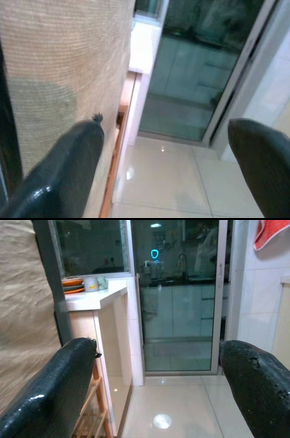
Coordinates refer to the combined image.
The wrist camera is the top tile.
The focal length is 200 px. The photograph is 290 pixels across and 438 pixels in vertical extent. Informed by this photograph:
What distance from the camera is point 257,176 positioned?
75 mm

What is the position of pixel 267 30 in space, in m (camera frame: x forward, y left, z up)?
(1.065, -0.676, 0.434)

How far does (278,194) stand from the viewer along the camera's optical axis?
0.210 ft

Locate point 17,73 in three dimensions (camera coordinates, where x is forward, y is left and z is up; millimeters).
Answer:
(98, 62, 18)

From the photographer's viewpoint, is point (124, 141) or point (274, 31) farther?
point (274, 31)

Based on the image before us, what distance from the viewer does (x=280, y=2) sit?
100.5 cm

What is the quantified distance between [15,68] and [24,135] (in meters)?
0.042

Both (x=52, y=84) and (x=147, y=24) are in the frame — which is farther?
(x=147, y=24)

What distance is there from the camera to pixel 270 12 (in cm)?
103.6

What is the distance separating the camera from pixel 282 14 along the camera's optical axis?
3.270ft

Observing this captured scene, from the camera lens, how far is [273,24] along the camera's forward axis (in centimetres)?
103.9

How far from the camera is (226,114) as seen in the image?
1317mm

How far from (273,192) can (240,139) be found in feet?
0.085

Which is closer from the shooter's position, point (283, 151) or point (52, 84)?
point (283, 151)

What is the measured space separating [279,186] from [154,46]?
1003mm

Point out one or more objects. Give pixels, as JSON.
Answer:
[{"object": "burlap cloth", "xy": [66, 54]}]

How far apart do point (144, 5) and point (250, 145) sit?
1.051 metres

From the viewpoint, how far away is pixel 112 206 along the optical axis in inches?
36.89
